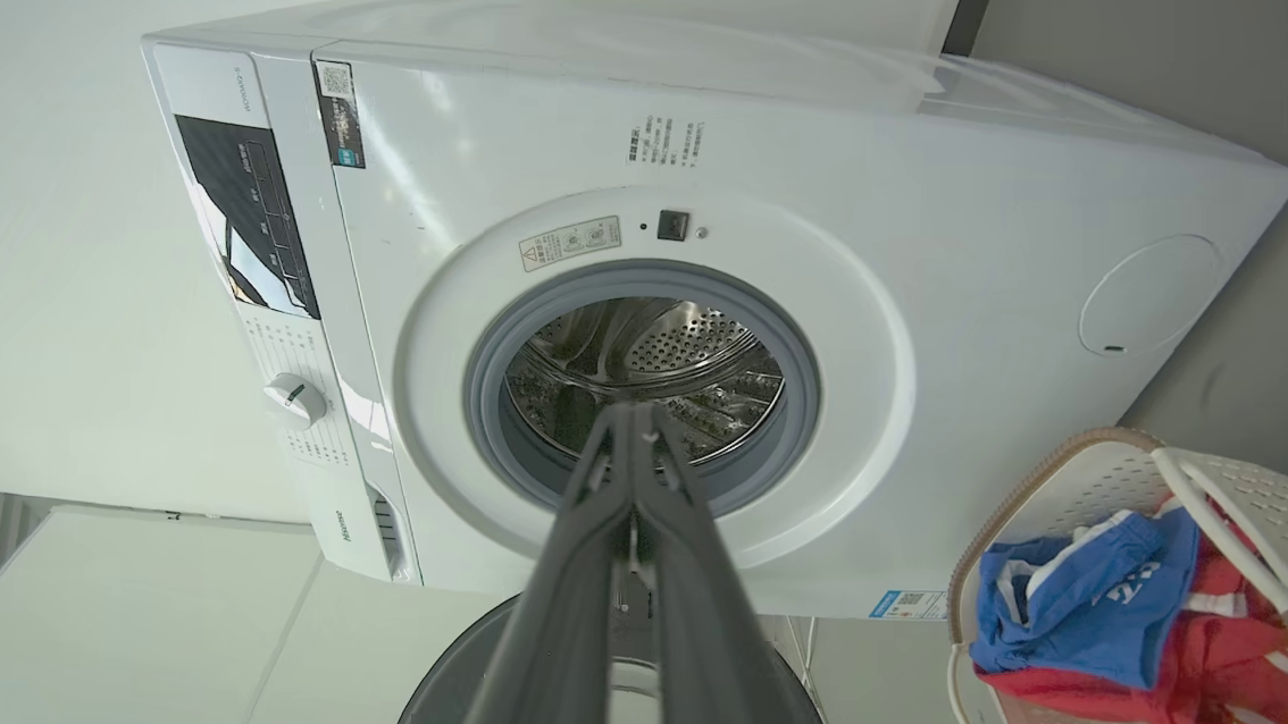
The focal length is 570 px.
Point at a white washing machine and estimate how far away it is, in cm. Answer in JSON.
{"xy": [561, 210], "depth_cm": 41.3}
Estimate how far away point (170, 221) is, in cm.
102.5
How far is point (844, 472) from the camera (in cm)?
58.3
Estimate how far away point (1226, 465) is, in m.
0.357
